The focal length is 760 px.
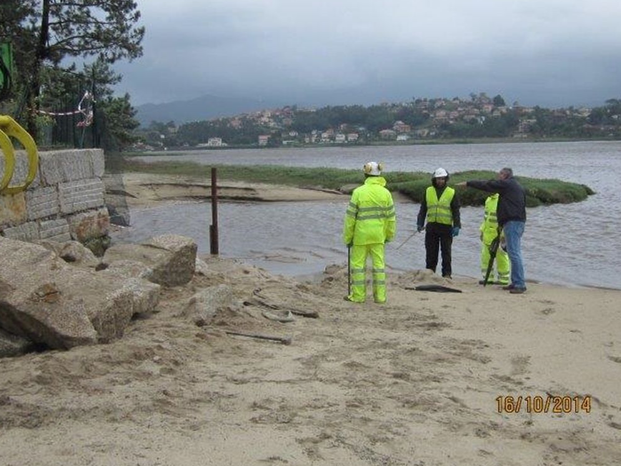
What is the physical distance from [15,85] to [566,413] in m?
17.0

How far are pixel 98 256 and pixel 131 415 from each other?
7.15 metres

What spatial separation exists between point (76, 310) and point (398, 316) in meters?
3.96

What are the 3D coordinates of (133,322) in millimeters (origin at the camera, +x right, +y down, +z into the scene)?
(-1631, 820, 6970)

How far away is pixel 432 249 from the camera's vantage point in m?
12.5

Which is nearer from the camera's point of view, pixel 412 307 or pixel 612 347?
pixel 612 347

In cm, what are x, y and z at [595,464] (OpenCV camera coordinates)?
(167, 135, 442)

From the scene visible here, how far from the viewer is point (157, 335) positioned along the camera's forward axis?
639 centimetres

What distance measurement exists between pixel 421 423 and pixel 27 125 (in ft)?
40.0

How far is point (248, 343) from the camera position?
6.67 m

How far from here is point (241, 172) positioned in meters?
45.8

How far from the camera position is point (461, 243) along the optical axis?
18382 mm

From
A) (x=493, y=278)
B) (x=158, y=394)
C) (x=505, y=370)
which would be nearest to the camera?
(x=158, y=394)

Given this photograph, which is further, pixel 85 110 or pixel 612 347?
pixel 85 110

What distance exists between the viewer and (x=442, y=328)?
8.08m

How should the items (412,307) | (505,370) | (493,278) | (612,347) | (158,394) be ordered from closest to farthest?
(158,394)
(505,370)
(612,347)
(412,307)
(493,278)

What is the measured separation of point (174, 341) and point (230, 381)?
1020 mm

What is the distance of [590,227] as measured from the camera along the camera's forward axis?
868 inches

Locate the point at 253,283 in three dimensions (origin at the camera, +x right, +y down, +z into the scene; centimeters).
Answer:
(-75, 67, 1003)

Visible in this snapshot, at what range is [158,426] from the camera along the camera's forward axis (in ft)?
14.7

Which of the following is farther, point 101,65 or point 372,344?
point 101,65

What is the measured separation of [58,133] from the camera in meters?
15.4

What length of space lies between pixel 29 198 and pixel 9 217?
0.54 meters
